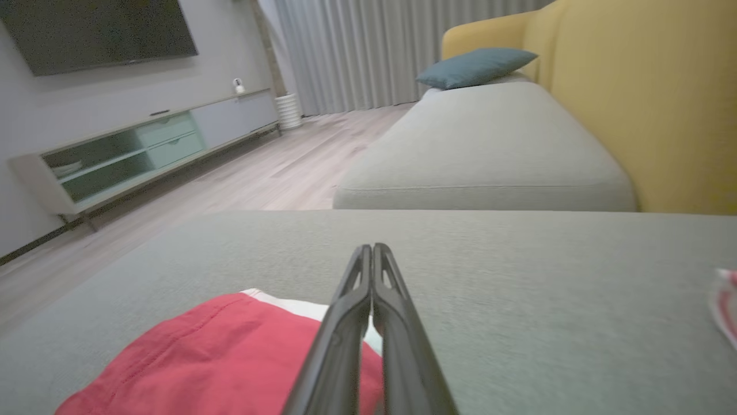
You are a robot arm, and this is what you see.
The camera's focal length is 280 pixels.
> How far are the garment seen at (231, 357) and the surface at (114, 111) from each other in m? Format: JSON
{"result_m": 2.57}
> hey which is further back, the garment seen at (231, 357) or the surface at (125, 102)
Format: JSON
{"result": "surface at (125, 102)"}
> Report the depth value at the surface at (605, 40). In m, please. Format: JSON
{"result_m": 0.63}
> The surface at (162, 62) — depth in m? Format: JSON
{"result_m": 2.19}
